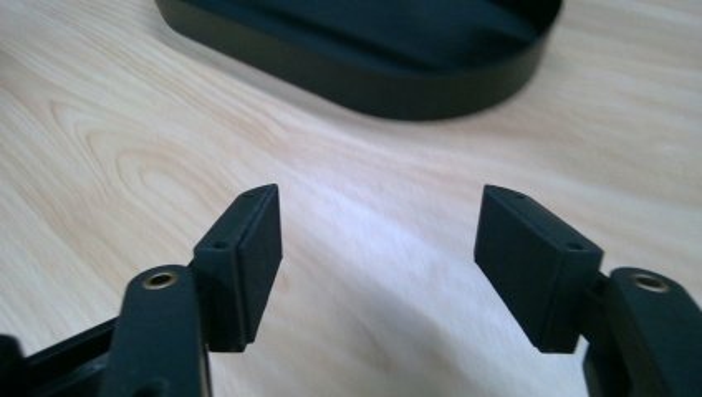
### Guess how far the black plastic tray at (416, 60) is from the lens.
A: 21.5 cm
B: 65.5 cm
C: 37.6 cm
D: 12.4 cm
A

